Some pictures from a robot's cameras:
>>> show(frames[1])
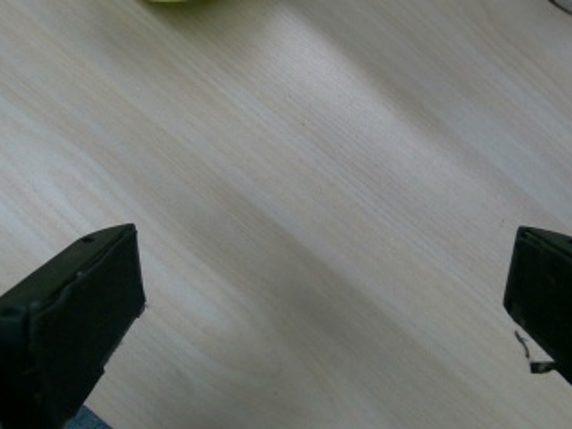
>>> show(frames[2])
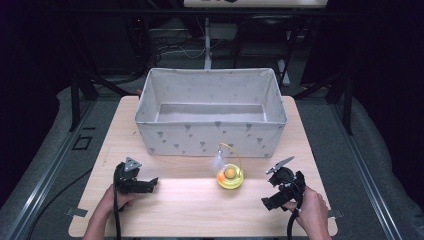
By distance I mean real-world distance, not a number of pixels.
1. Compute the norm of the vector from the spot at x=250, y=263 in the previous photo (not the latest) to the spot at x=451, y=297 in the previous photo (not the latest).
approximately 3.4 in
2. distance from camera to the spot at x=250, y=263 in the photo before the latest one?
approximately 6.5 in
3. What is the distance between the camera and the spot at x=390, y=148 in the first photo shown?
approximately 6.6 in
